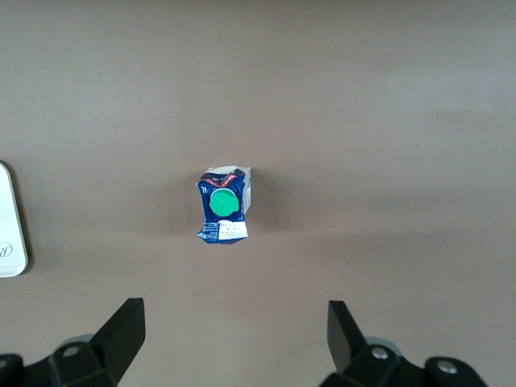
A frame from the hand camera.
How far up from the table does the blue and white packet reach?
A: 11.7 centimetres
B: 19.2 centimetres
B

